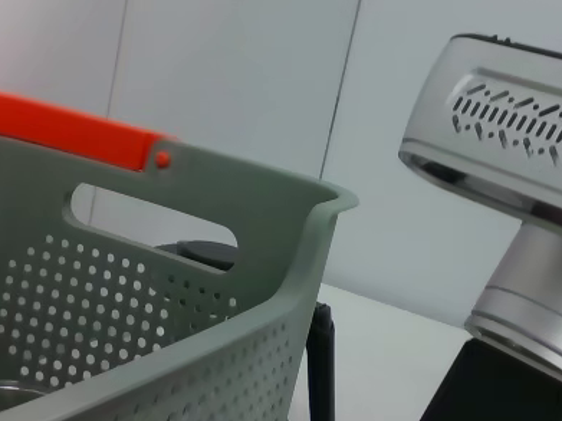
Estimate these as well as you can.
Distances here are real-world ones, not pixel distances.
Find the distance between the spot at pixel (144, 59) and the spot at pixel (74, 98).
Answer:
3.0 inches.
camera to the spot at pixel (144, 59) distance pls
Answer:
25.5 inches.
What depth does the camera see the spot at pixel (147, 52) at?
Answer:
25.6 inches.
